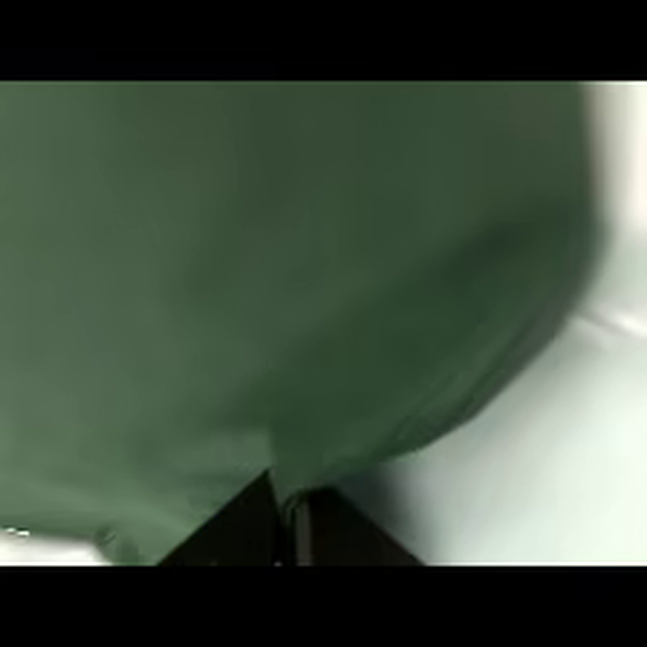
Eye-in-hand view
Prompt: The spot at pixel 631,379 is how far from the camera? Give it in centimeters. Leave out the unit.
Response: 18.2

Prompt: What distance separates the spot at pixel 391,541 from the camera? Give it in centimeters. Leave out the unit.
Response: 14.3

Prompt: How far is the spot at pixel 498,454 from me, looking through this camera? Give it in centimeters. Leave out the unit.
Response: 19.9

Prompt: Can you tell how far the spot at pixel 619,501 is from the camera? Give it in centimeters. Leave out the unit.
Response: 19.3

